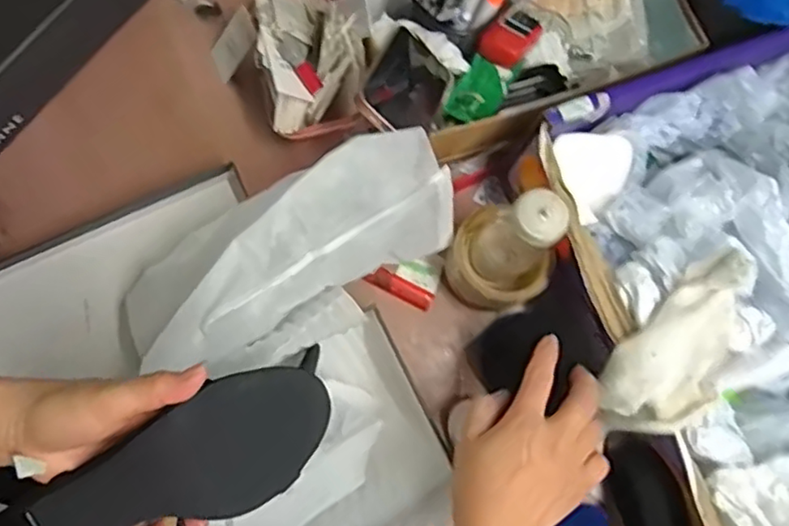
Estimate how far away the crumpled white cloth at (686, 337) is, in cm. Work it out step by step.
Endpoints: (754, 268), (605, 425)
Real size ≈ 16.4 cm
Size in the image = √((754 - 605)² + (425 - 268)²) = 216 px
Focal length ≈ 630 px
Depth = focal length · real size / size in the image = 630 · 16.4 / 216 = 47.8 cm
